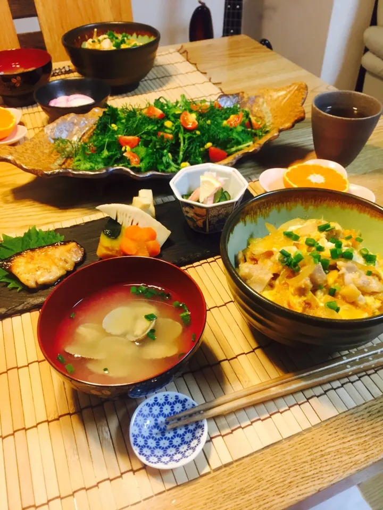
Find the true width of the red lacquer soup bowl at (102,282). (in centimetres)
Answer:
about 11.6 centimetres
